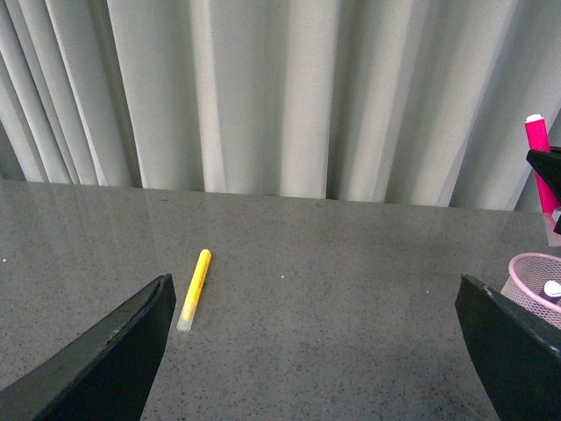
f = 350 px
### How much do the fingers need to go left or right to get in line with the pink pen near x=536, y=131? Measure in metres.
It comes to 0.216 m to the right.

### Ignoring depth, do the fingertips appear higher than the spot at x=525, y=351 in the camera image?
Yes.

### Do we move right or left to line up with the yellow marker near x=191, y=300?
I'd say left.

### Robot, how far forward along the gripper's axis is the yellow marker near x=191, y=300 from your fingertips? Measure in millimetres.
Roughly 235 mm ahead of the tips.

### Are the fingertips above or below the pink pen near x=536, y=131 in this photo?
The fingertips appear below the pink pen near x=536, y=131 in the photo.

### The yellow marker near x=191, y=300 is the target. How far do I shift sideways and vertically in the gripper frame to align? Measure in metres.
Move 0.115 m to the left and 0.228 m down.

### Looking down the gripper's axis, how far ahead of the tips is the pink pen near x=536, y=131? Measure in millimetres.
About 222 mm, forward only.

